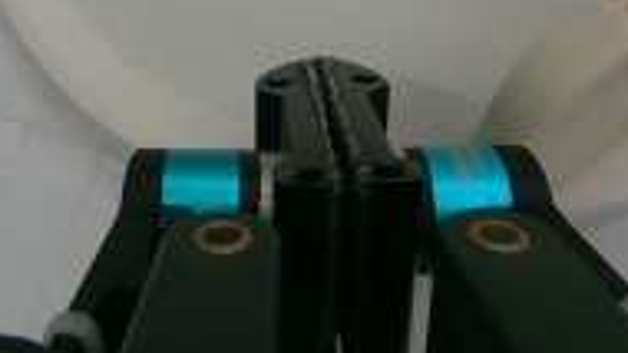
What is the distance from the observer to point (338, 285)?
81 mm

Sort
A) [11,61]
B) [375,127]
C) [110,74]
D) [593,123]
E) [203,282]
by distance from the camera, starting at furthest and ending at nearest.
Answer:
[11,61], [110,74], [593,123], [375,127], [203,282]

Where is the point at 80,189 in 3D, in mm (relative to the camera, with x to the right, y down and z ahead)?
(-46, 3, 138)

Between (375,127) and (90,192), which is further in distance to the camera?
(90,192)

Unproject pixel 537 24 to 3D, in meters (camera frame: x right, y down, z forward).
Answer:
(0.035, -0.024, 0.115)

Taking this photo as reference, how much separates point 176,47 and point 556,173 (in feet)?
0.219

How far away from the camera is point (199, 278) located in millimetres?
62

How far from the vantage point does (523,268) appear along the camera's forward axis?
0.215 ft

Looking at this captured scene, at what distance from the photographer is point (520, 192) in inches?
3.11

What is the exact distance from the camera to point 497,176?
80 mm

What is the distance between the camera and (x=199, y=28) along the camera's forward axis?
12.8 centimetres

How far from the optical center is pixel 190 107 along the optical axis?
0.407 feet

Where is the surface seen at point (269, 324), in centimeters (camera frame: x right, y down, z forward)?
(-0.4, 1.1, 5.7)

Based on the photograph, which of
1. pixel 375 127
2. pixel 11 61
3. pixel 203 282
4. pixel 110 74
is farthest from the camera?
pixel 11 61

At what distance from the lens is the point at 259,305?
59mm

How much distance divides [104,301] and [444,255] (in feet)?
0.109

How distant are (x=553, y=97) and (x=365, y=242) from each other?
0.140 ft

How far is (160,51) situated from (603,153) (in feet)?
0.247

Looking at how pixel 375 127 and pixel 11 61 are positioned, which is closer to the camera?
pixel 375 127

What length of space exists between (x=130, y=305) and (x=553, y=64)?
0.066 metres

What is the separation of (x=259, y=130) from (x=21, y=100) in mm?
76

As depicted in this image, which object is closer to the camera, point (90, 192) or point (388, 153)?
point (388, 153)

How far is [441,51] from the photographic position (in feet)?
0.388
